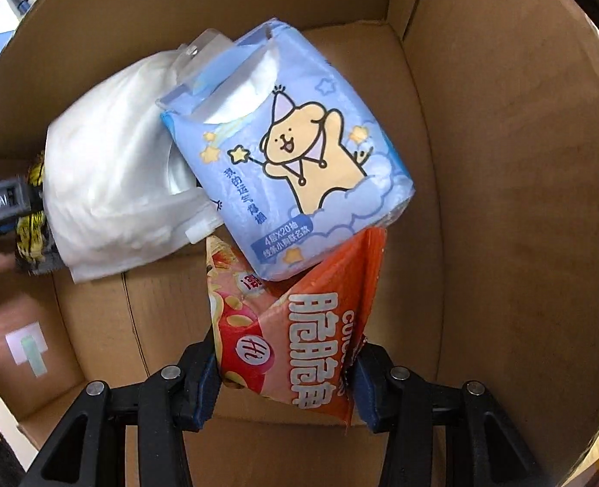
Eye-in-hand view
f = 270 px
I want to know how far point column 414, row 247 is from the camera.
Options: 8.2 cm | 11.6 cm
11.6 cm
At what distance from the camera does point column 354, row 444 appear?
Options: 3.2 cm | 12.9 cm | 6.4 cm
12.9 cm
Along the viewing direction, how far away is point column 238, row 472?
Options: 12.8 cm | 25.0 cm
12.8 cm
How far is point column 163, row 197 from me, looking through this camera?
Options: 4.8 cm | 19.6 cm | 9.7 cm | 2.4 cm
9.7 cm
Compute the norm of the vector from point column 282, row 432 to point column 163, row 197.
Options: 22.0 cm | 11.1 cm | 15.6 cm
15.6 cm
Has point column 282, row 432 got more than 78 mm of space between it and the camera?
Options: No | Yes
Yes
